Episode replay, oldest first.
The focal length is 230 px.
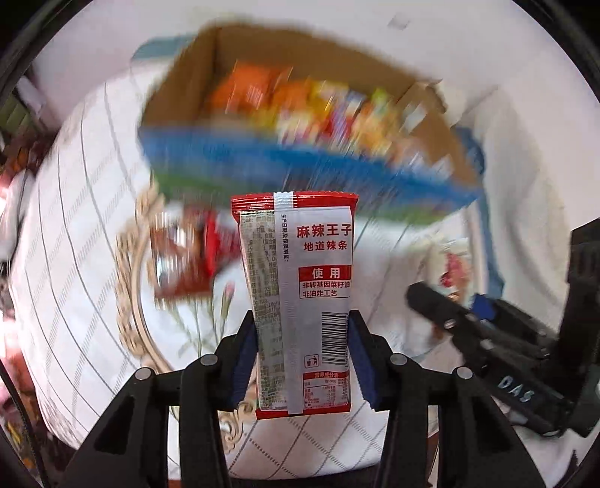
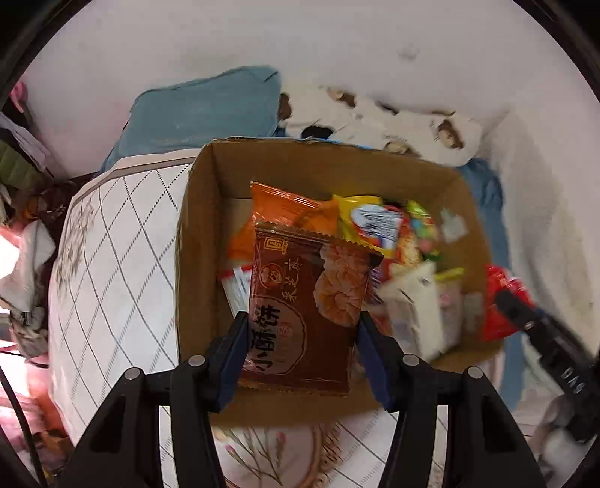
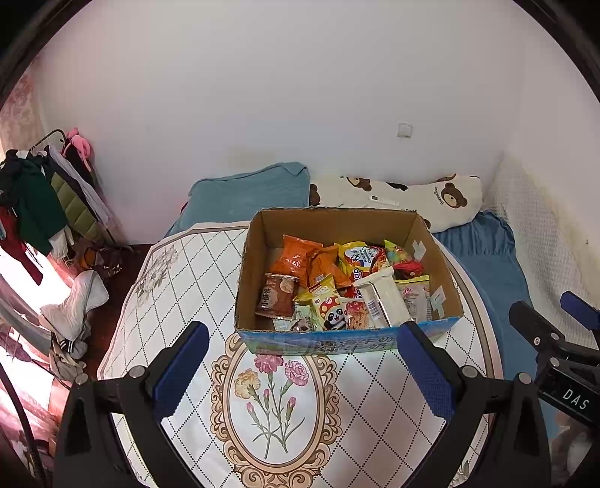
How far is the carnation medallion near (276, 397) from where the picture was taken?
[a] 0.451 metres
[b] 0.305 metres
b
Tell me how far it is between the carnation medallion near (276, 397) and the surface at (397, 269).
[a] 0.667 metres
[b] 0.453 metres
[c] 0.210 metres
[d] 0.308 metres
d
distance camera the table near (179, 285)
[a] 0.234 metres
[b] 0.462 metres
b
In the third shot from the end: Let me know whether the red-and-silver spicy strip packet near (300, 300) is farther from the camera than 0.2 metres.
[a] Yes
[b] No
b
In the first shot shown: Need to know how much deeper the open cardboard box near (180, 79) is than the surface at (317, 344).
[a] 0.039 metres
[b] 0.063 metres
b
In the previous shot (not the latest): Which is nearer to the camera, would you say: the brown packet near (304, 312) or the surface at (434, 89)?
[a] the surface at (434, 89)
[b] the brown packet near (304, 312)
b
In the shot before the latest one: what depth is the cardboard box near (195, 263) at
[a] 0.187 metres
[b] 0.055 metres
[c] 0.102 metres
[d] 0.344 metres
a
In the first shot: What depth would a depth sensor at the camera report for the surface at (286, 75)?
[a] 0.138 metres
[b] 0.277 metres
b
